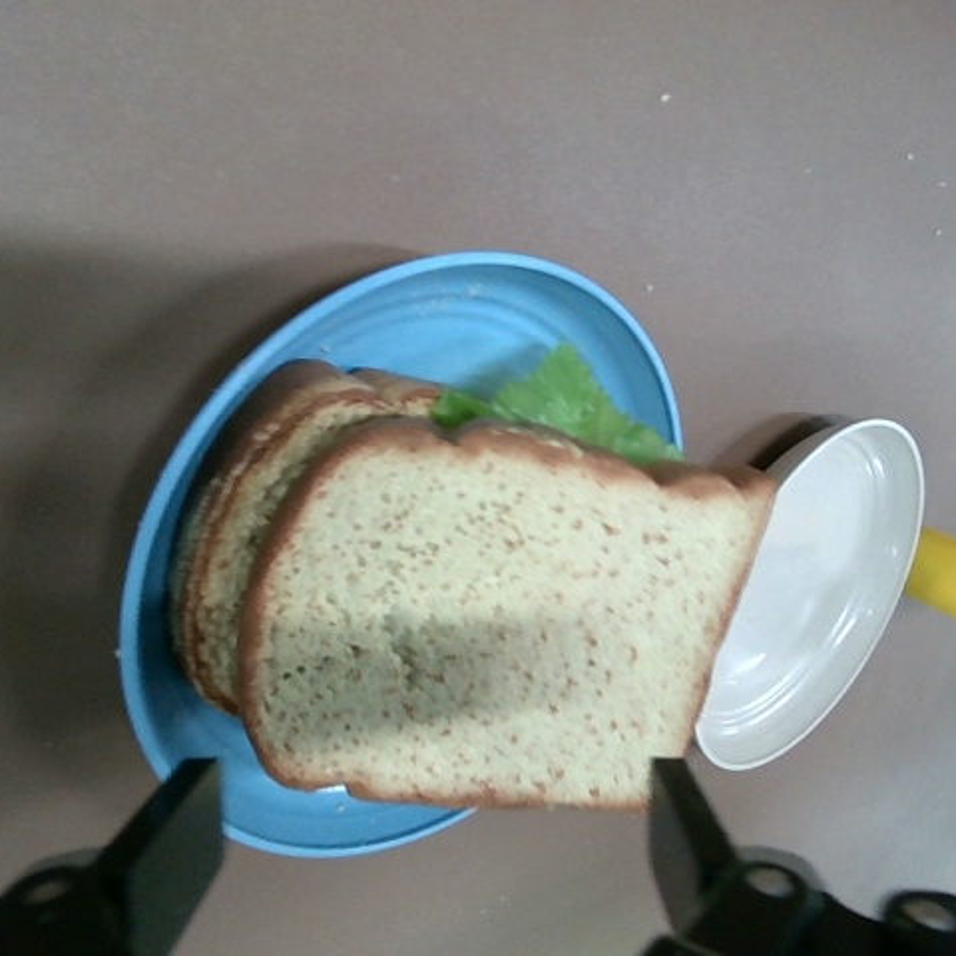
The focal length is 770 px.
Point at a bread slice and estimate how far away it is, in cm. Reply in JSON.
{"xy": [490, 606], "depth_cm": 19.8}
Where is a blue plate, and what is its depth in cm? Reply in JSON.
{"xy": [469, 319], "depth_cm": 23.4}
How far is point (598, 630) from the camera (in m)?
0.210
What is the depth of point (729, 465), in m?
0.363
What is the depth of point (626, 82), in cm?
25.2
